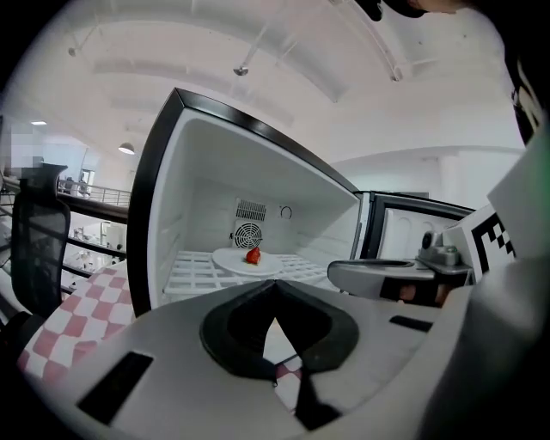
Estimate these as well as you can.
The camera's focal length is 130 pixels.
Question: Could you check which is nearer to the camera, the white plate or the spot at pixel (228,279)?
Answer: The white plate and the spot at pixel (228,279) differ in depth, and the closer of them is the spot at pixel (228,279).

